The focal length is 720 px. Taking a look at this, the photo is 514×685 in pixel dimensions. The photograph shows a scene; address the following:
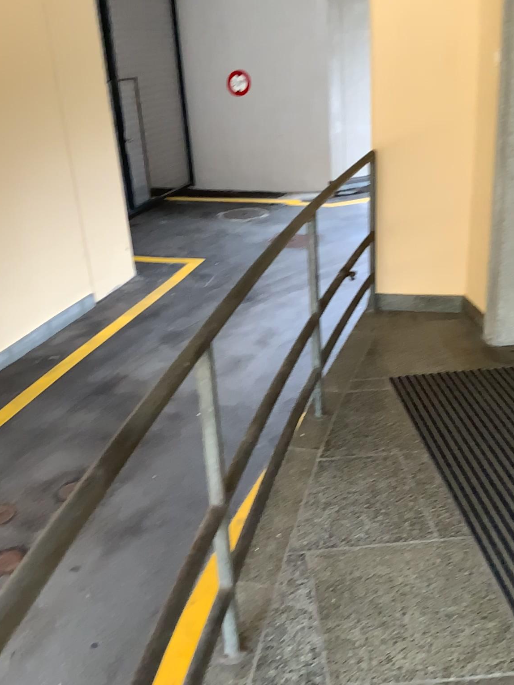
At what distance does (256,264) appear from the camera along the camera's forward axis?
2034 millimetres

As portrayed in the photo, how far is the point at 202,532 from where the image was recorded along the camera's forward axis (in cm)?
174

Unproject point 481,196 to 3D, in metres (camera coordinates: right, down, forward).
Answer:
(1.21, -0.78, 3.83)

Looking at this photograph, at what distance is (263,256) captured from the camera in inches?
82.1

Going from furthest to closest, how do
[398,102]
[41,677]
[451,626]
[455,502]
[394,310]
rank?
[394,310] > [398,102] > [41,677] > [455,502] > [451,626]

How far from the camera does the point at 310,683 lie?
1.83m

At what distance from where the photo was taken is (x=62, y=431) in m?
4.90

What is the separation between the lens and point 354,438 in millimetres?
2931

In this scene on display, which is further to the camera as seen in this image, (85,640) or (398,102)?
(398,102)

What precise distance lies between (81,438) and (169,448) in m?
0.59

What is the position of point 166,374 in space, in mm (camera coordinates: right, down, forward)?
(-173, 61, 1361)

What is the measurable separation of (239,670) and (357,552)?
57 cm

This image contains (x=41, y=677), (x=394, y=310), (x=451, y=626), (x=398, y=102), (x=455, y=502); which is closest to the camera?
(x=451, y=626)

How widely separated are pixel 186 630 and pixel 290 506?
0.92m

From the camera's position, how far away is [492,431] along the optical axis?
2914mm

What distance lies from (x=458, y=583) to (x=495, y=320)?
182cm

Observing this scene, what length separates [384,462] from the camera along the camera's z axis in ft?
9.05

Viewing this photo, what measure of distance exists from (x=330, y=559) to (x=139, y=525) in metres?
1.92

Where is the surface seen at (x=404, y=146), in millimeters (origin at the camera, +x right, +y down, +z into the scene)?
(815, -1083, 3929)

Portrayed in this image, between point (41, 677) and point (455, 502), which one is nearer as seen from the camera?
point (455, 502)

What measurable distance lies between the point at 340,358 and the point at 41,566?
289 cm

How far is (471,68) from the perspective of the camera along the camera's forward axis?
364 cm

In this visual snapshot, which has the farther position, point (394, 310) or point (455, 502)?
point (394, 310)
